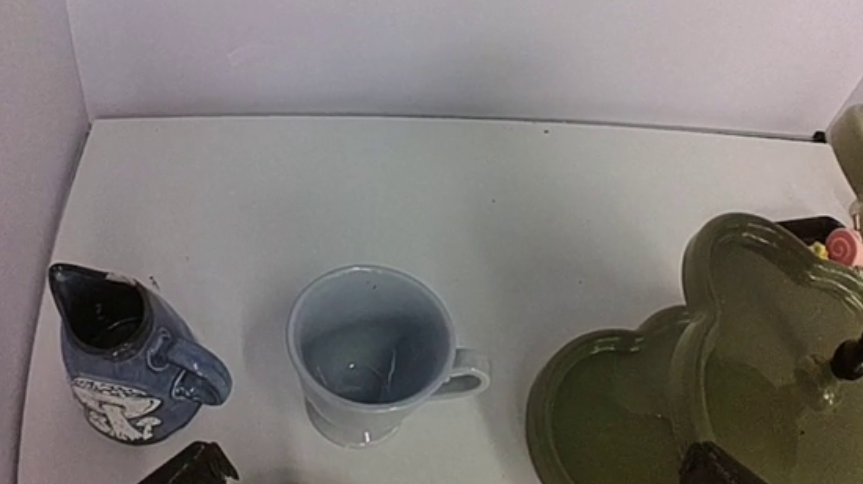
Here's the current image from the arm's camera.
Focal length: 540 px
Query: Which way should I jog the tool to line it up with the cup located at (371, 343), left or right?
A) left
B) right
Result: A
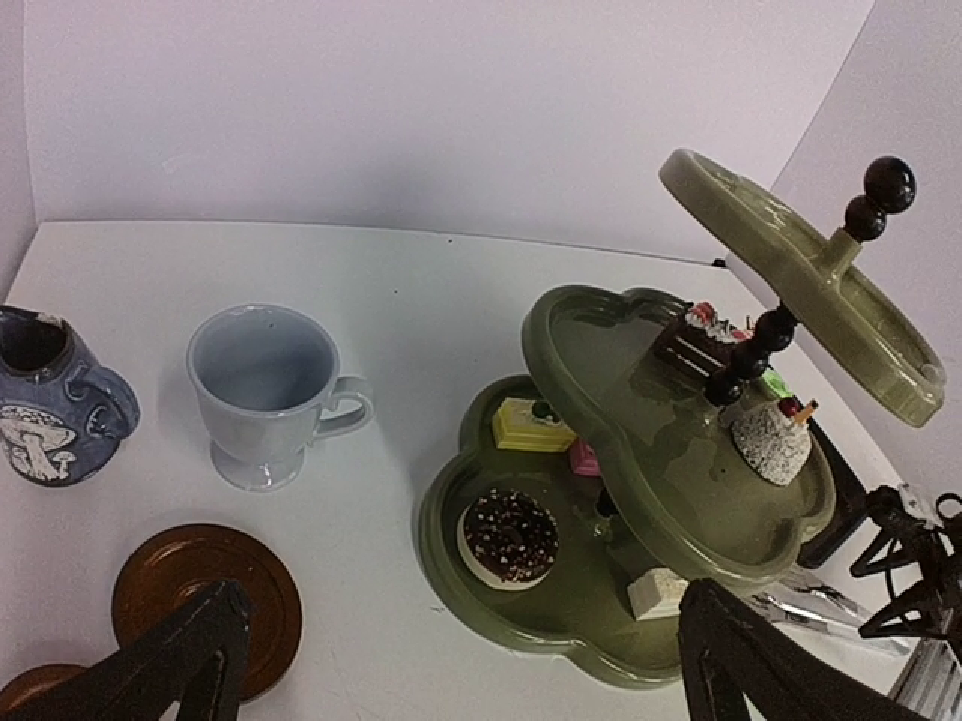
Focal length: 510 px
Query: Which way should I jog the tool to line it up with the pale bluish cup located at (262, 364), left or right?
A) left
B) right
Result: A
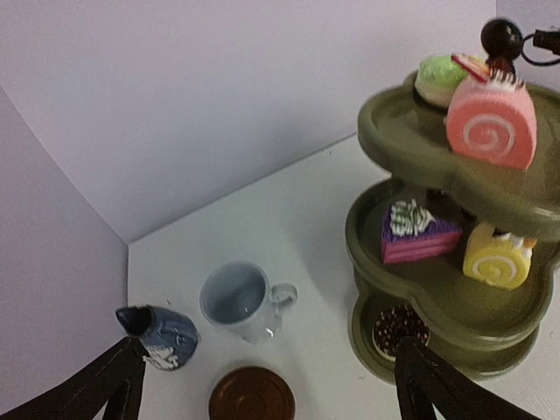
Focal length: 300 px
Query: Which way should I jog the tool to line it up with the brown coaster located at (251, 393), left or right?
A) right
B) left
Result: B
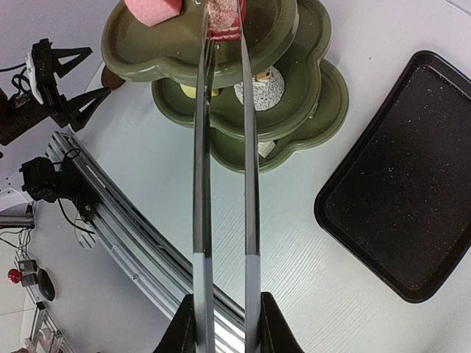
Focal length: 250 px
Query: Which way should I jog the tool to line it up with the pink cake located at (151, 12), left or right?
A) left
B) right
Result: A
